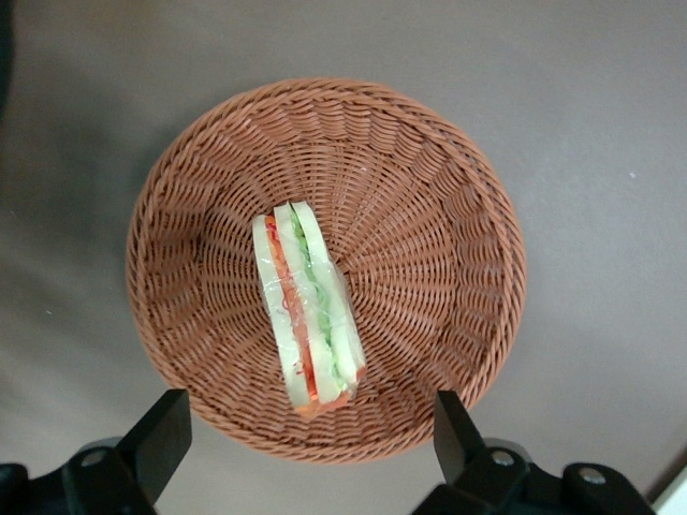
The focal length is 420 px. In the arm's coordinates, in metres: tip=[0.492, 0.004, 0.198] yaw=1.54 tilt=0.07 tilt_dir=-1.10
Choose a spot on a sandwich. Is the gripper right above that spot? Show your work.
Sandwich: pixel (304, 287)
Spot straight below the gripper: (337, 309)
Error right in the image ≈ -0.022 m
Error up in the image ≈ 0.013 m
Image right, in the arm's axes = (cos(yaw), sin(yaw)) = (cos(1.54), sin(1.54)) = (0.031, 1.000)
Image up, in the arm's axes = (-sin(yaw), cos(yaw)) = (-1.000, 0.031)
Move = error right × image right + error up × image up = -0.022 × (0.031, 1.000) + 0.013 × (-1.000, 0.031) = (-0.014, -0.022) m
Goal = tip + move = (0.492, 0.004) + (-0.014, -0.022) = (0.478, -0.018) m
Distance to move = √((-0.014)² + (-0.022)²) = 0.026 m
Lined up (within 0.02 m)? 0.026 ≥ 0.02, so no
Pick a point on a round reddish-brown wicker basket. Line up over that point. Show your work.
Round reddish-brown wicker basket: pixel (409, 201)
Spot straight below the gripper: (337, 309)
Error right in the image ≈ 0.052 m
Error up in the image ≈ 0.066 m
Image right, in the arm's axes = (cos(yaw), sin(yaw)) = (cos(1.54), sin(1.54)) = (0.031, 1.000)
Image up, in the arm's axes = (-sin(yaw), cos(yaw)) = (-1.000, 0.031)
Move = error right × image right + error up × image up = 0.052 × (0.031, 1.000) + 0.066 × (-1.000, 0.031) = (-0.064, 0.054) m
Goal = tip + move = (0.492, 0.004) + (-0.064, 0.054) = (0.428, 0.058) m
Distance to move = √((-0.064)² + 0.054²) = 0.084 m
Lined up to begin with (within 0.02 m)? 0.084 ≥ 0.02, so no
